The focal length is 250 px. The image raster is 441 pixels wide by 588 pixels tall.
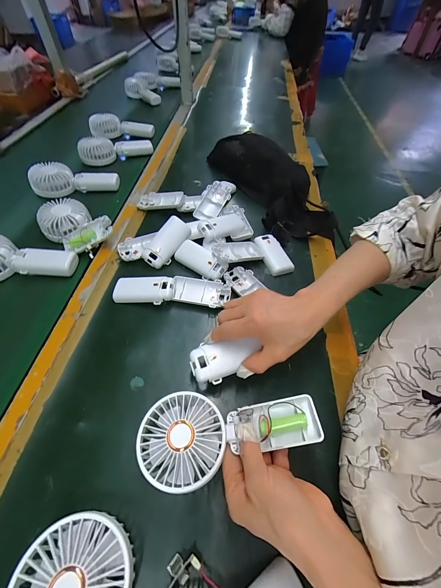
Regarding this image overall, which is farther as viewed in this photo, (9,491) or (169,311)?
(169,311)

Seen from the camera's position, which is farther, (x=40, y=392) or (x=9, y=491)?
(x=40, y=392)

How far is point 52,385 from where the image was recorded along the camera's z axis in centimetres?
31.4

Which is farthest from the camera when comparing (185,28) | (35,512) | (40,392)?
(185,28)

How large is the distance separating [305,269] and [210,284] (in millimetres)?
180

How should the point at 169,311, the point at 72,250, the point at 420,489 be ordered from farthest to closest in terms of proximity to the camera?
the point at 72,250
the point at 169,311
the point at 420,489

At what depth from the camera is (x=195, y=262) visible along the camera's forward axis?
0.434 metres

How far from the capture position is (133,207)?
550mm

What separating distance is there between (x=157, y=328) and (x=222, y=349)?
4.69 inches

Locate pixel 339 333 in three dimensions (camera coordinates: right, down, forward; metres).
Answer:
(0.176, 0.059, 0.376)

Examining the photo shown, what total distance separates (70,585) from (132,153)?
81.5 centimetres

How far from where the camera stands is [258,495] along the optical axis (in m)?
0.202

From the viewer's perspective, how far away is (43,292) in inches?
17.87

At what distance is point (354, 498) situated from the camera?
211 millimetres

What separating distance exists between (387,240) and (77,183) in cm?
62.1

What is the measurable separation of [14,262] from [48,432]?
283 millimetres

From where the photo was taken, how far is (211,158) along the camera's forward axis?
26.66 inches

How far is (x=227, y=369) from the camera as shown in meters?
0.299

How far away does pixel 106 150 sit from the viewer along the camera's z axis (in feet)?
2.207

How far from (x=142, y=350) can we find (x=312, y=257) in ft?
1.122

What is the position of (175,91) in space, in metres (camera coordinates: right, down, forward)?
(-0.214, -0.960, 1.205)

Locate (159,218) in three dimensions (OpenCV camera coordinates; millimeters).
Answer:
(-131, -161, 548)
